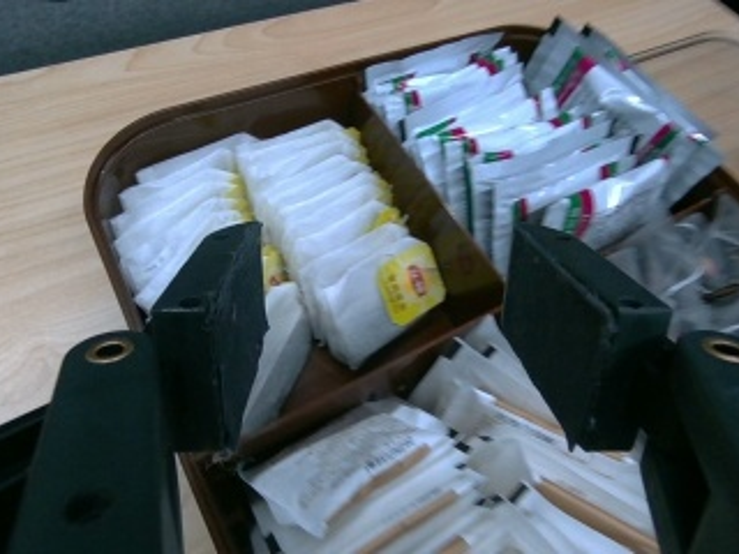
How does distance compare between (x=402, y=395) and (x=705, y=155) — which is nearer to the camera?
(x=402, y=395)

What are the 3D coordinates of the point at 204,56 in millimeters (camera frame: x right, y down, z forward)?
(-102, -136, 304)

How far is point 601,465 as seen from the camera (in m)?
0.161

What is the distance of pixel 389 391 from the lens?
182mm

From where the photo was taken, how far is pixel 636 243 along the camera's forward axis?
0.695 ft

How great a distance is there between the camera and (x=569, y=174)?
219 mm

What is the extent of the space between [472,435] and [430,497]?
2.8cm

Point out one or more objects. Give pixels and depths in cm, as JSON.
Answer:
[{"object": "white tea bags", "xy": [324, 231], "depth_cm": 20.4}, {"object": "dark brown compartment tray", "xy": [109, 174], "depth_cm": 18.1}]

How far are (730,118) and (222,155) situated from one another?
0.357m

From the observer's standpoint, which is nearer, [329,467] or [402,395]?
[329,467]

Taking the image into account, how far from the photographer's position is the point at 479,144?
218 mm

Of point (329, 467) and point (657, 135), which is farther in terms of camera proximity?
point (657, 135)

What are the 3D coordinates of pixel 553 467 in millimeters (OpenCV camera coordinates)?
(57, 60, 159)

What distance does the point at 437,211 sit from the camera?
0.697 feet

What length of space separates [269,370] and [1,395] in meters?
0.106

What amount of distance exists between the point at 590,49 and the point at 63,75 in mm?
282

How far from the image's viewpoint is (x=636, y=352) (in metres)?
0.078

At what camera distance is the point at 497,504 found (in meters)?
0.152
